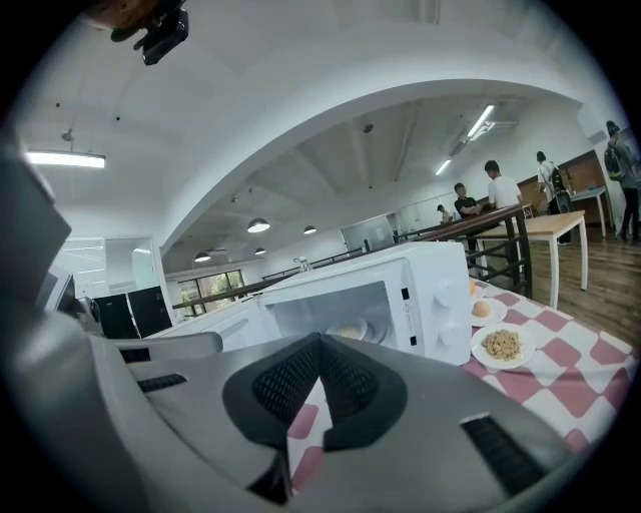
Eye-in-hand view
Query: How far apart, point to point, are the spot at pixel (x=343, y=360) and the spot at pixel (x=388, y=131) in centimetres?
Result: 317.1
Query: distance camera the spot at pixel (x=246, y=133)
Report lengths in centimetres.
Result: 117.6
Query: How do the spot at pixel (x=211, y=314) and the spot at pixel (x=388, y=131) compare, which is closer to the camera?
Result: spot at pixel (x=211, y=314)
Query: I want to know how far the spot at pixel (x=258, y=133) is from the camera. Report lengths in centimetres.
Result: 113.6
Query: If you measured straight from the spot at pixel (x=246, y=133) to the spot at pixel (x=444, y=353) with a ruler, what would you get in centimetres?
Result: 195.7
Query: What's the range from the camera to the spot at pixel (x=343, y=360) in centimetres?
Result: 7.5
